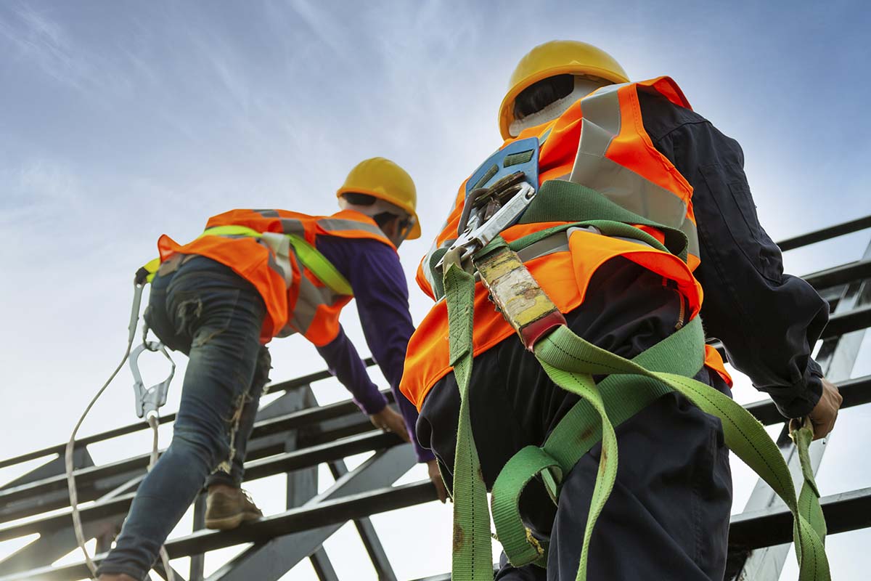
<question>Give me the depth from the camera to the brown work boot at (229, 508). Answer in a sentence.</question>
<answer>From the lens, the brown work boot at (229, 508) is about 384.7 cm away.</answer>
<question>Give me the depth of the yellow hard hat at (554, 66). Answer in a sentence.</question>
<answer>From the lens, the yellow hard hat at (554, 66) is about 283.8 cm away.</answer>
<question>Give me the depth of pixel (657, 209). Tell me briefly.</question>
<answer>From the lens, pixel (657, 209) is about 240.7 cm away.</answer>
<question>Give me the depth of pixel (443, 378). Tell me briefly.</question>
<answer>From the lens, pixel (443, 378) is about 236.6 cm away.</answer>
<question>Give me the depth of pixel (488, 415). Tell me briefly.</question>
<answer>From the lens, pixel (488, 415) is about 228.9 cm away.</answer>
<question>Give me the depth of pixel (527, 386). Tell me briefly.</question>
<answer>From the lens, pixel (527, 386) is about 224.7 cm away.</answer>
